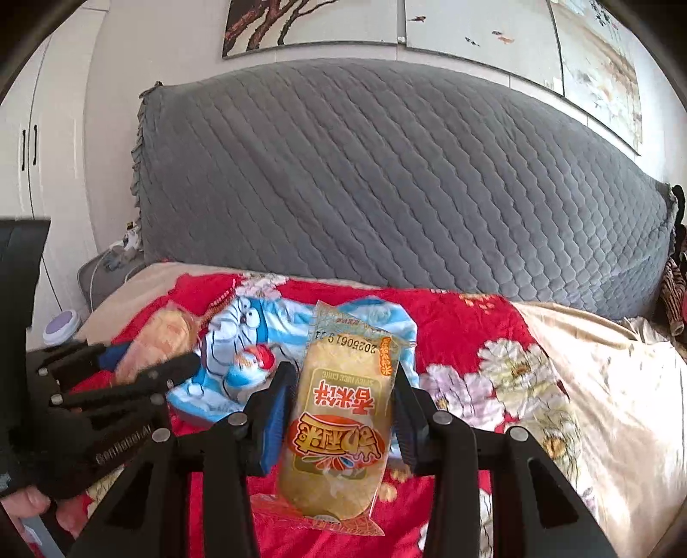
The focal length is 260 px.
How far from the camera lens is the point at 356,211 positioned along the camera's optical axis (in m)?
0.584

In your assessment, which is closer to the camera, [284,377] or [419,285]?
[284,377]

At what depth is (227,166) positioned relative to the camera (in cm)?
56.6

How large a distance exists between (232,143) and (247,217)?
0.205 m

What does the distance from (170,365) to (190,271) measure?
0.585 metres

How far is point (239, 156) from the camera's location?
1.820ft

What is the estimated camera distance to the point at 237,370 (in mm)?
293

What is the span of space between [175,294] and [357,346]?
21.70 inches

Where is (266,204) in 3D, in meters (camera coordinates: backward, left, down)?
(-0.600, 0.183, -0.235)

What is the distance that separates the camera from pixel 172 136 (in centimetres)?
53.5

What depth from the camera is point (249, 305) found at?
43.5 centimetres

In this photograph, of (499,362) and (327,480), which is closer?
(327,480)

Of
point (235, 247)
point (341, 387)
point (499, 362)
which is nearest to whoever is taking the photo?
point (341, 387)

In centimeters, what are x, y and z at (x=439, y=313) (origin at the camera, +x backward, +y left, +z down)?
(-47.3, -18.5, 2.4)

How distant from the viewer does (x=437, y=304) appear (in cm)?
50.0

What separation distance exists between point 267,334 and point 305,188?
35.2 cm

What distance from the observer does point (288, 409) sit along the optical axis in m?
0.094
